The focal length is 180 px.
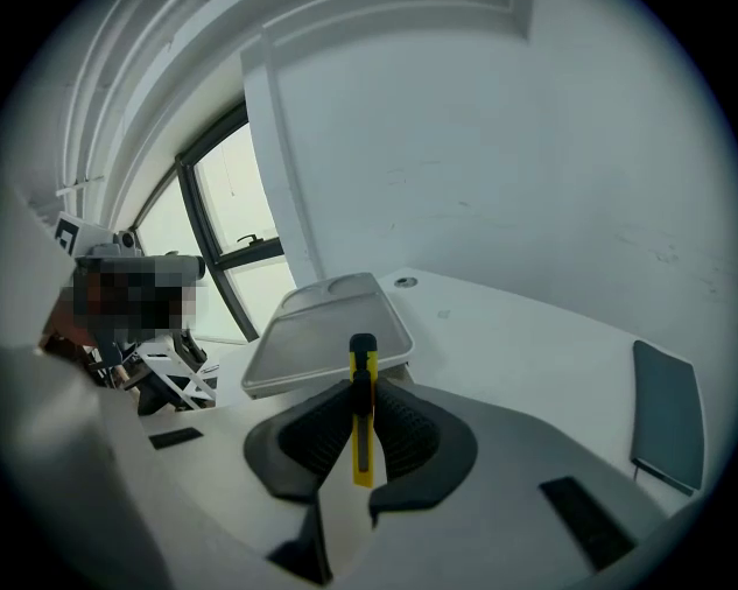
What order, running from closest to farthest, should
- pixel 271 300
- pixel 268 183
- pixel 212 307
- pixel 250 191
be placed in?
pixel 268 183 < pixel 250 191 < pixel 271 300 < pixel 212 307

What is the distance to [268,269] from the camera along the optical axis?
107.0cm

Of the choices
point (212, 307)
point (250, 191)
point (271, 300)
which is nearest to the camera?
point (250, 191)

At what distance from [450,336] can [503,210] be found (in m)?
0.487

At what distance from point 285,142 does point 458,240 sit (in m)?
0.673

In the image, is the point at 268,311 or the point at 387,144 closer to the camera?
the point at 387,144

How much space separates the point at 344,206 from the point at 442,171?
33.1 centimetres

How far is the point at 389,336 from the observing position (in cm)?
19.9

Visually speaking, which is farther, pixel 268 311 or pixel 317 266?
pixel 268 311

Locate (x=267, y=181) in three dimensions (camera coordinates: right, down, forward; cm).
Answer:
(-34.9, -39.0, 49.2)

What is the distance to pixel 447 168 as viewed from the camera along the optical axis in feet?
1.430

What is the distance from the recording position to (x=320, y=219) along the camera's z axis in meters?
0.581

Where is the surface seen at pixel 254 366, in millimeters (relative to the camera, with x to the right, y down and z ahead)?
(-140, 89, 186)

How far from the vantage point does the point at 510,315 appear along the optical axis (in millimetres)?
280

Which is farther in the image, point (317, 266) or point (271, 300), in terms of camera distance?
point (271, 300)

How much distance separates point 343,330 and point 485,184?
59.0 cm

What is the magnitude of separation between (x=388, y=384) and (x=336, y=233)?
0.584m

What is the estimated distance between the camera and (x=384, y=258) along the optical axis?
61.3 cm

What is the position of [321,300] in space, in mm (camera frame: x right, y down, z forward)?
(-86, 10, 311)

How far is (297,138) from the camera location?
0.446 metres

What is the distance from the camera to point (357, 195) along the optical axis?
52.3 cm

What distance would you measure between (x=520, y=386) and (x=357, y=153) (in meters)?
0.666

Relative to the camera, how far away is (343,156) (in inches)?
18.39
